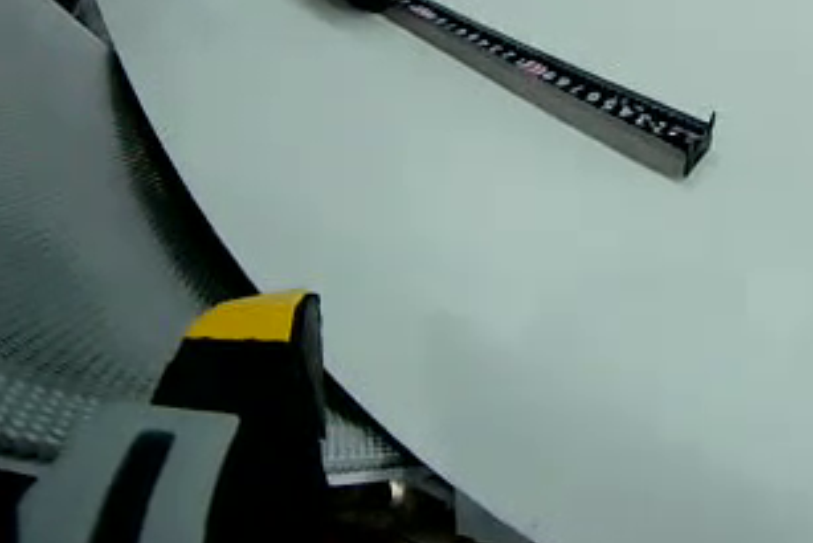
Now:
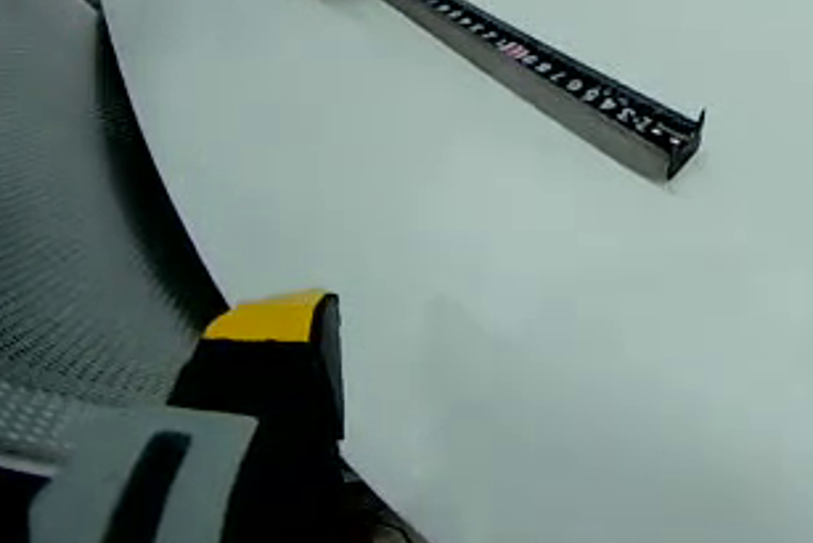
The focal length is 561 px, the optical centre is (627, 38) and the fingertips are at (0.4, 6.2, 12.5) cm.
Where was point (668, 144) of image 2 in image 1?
[683, 144]
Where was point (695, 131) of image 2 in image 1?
[707, 131]
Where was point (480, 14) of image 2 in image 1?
[497, 36]
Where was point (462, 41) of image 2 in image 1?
[480, 60]
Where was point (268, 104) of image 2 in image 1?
[296, 127]
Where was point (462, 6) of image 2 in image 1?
[478, 29]
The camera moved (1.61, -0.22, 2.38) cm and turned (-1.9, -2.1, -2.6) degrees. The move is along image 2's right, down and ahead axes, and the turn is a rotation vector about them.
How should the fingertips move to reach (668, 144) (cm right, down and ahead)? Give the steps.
In image 1: (683, 144)
Lens distortion: small
Corrected for the turn = (683, 144) rotated by (1.9, 2.1, 2.6) degrees = (699, 128)
Shift in x = 699 - 668 = 31 px
Pixels from centre = 699 - 627 = 72 px
Depth = (focal length × move right - pixels from centre × move ahead) / shift = (561 × 1.61 - 72 × 2.38) / 31 = (903.21 - 171.36) / 31 = 731.85 / 31 = 23.6 cm
Right of the camera = (x - centre x) × depth / focal length = (668 - 627) × 23.6 / 561 = 1.7 cm
Down from the camera = (y - centre y) × depth / focal length = (144 - 38) × 23.6 / 561 = 4.5 cm
From the fingertips = (right, down, depth) - fingertips = (1.7, 4.5, 23.6) - (0.4, 6.2, 12.5) = (1.3, -1.7, 11.1) cm
Would closing now pinch that exact spot? no
